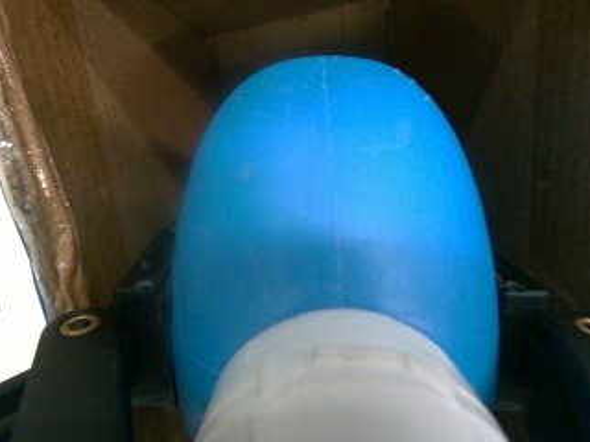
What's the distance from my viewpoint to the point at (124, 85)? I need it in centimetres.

~10 cm

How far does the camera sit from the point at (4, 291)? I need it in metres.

~0.27 m

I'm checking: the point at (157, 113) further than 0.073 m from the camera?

Yep

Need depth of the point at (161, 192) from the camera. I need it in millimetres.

~96 mm

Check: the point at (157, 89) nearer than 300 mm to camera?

Yep

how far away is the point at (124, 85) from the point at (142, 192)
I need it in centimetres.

~3 cm

